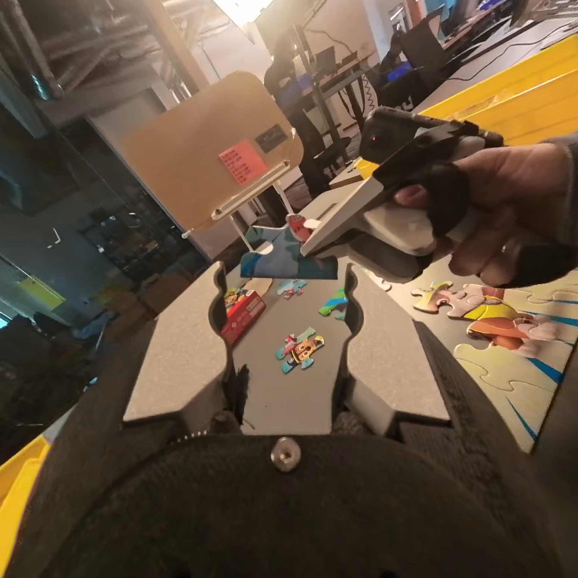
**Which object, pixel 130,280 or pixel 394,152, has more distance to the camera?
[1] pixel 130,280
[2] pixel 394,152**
1

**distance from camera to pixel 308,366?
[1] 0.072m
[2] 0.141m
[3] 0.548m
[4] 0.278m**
4

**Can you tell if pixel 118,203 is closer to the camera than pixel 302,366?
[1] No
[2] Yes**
1

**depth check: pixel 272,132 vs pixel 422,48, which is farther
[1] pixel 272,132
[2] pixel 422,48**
2

